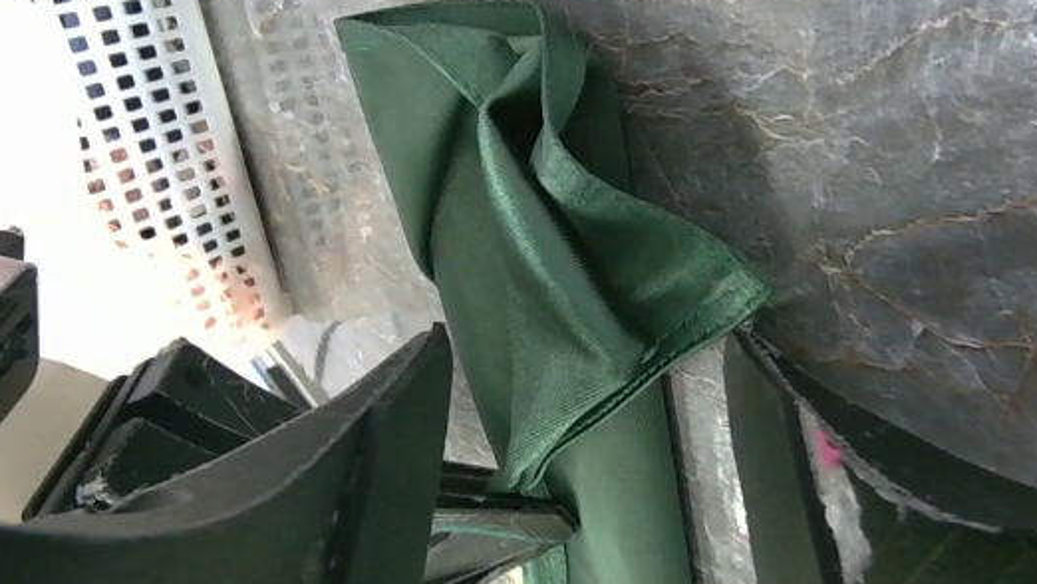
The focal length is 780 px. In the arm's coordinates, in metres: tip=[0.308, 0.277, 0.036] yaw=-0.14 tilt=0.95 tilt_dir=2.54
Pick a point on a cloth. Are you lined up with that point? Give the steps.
Cloth: pixel (577, 289)
Spot straight below the gripper: (588, 350)
Gap right in the picture ~ 0.000 m
Gap up in the picture ~ 0.014 m
Picture right, in the arm's axes = (cos(yaw), sin(yaw)) = (cos(-0.14), sin(-0.14)) = (0.990, -0.140)
Picture up, in the arm's axes = (-sin(yaw), cos(yaw)) = (0.140, 0.990)
Move = gap right * picture right + gap up * picture up = 0.000 * (0.990, -0.140) + 0.014 * (0.140, 0.990) = (0.002, 0.014) m
Goal = tip + move = (0.308, 0.277) + (0.002, 0.014) = (0.310, 0.291) m
Distance to move = sqrt(0.002**2 + 0.014**2) = 0.014 m
Lined up (within 0.02 m)? 0.014 < 0.02, so yes
